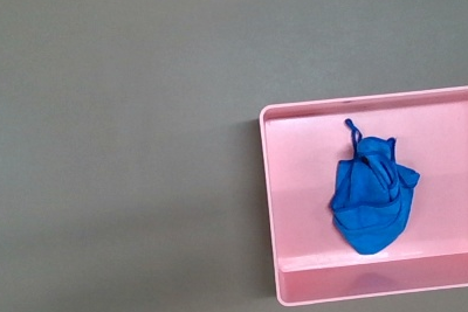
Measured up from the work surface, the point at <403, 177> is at 1.6 centimeters.
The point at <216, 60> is 0.0 centimeters above the work surface.
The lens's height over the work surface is 62.0 centimeters.
